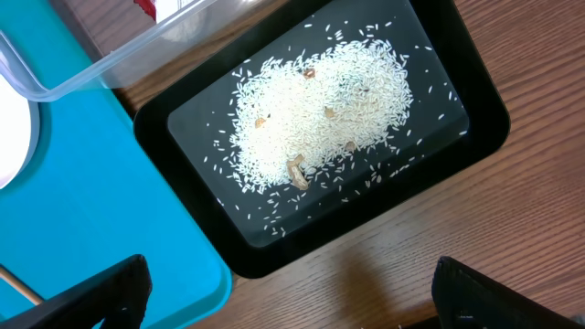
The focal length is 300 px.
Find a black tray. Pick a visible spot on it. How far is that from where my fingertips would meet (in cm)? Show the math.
Where the fingertips would meet: at (289, 272), depth ≈ 9.5 cm
Black tray: at (175, 136), depth ≈ 29.4 cm
Ahead = object depth − fingertip depth = 29.4 − 9.5 = 19.9 cm
Right of the fingertips ≈ -11.3 cm
Down from the fingertips ≈ -6.1 cm
Straight-line distance = √(ahead² + right² + down²) = √(19.9² + (-11.3)² + (-6.1)²) = 23.7 cm
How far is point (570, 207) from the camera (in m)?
0.290
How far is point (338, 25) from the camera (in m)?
0.262
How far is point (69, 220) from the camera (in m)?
0.321
